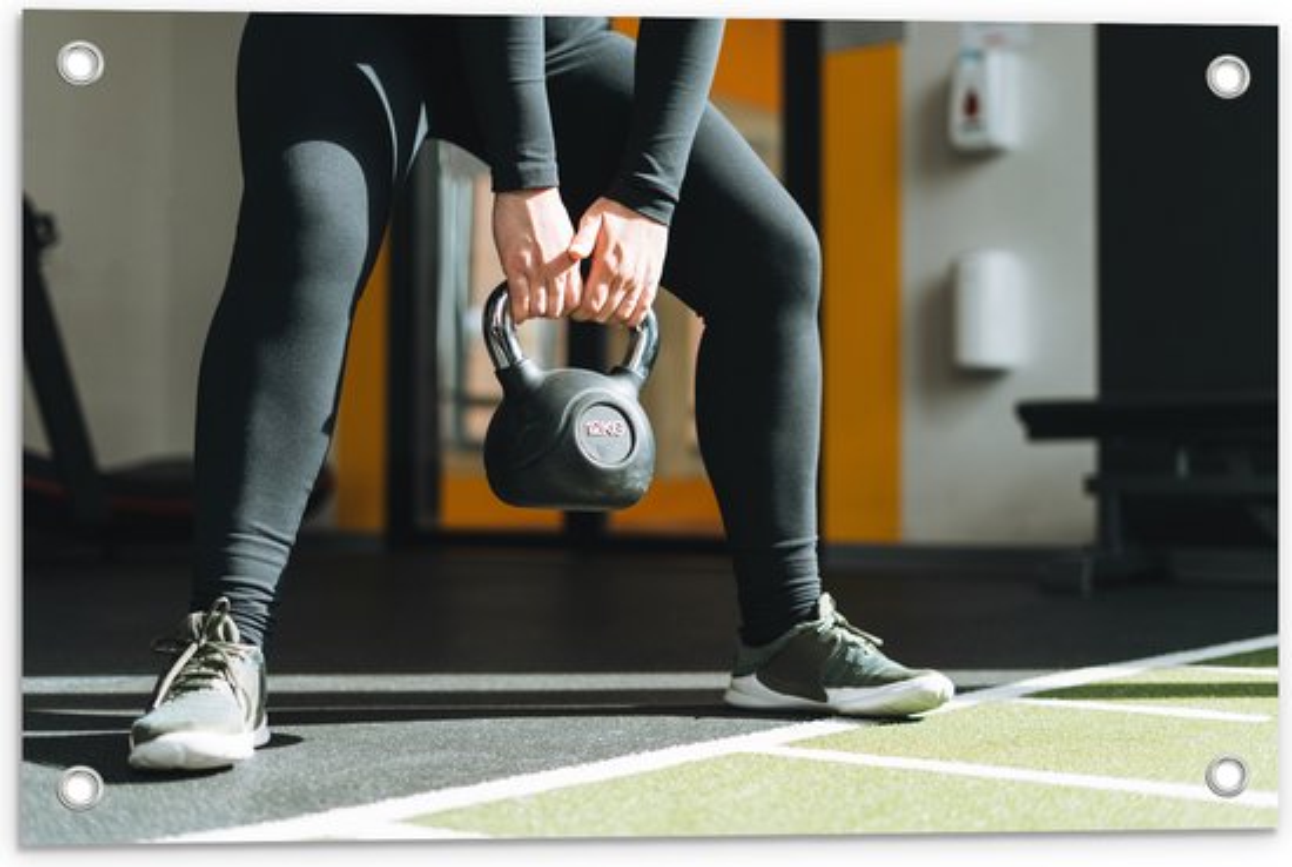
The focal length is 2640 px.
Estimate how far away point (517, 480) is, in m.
2.710
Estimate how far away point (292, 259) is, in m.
2.755
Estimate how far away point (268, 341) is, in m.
2.762
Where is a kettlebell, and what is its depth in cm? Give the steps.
Location: (567, 424)
Edges: (489, 297), (621, 508)
Span in the image = sqrt((621 - 489)^2 + (508 - 297)^2) = 249 px
Physical span: about 25.5 cm
Depth = focal length * physical span / span in the image = 2640 * 25.5 / 249 = 270.4 cm
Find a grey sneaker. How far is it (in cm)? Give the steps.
Location: (832, 673)
Edges: (736, 663), (954, 687)
Span in the image = sqrt((954 - 736)^2 + (687 - 663)^2) = 219 px
Physical span: about 24.9 cm
Depth = focal length * physical span / span in the image = 2640 * 24.9 / 219 = 300.2 cm
